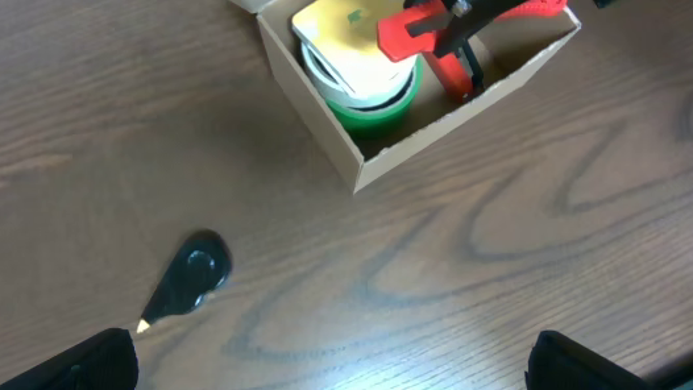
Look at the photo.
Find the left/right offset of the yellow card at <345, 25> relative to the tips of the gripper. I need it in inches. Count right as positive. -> 0.5
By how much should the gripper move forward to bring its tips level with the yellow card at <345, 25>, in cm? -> 26.1
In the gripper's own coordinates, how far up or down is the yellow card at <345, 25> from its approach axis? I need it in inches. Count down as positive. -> -2.1
